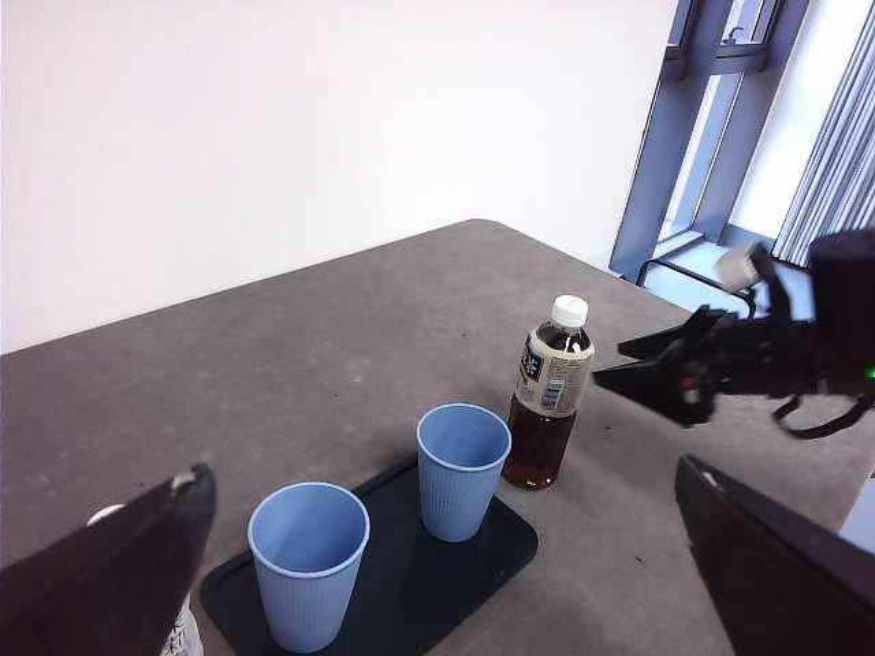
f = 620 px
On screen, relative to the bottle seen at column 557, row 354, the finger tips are lower.
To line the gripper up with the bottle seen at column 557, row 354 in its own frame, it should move 96 mm to the right and 144 mm down.
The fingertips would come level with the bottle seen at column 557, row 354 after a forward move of 404 mm.
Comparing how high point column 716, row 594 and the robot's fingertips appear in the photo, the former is lower.
